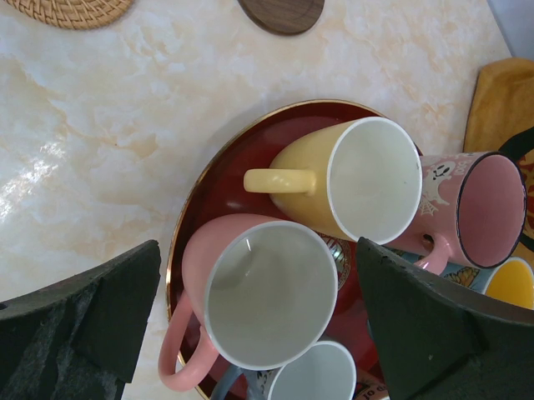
Q: Which way does the pink cup at (260, 274) slide in the picture if it's pulled toward the pale yellow cup at (347, 179), left or right?
A: right
Q: Suppose the pale yellow cup at (347, 179) and the pink cup at (260, 274) swapped positions. From the camera's view, which side of the pale yellow cup at (347, 179) would the pink cup at (260, 274) sit on, right or left?
A: right
Q: Suppose the image is mirrored so that its left and right trade places. Is the woven coaster at (69, 14) then on the left or right side?
A: right
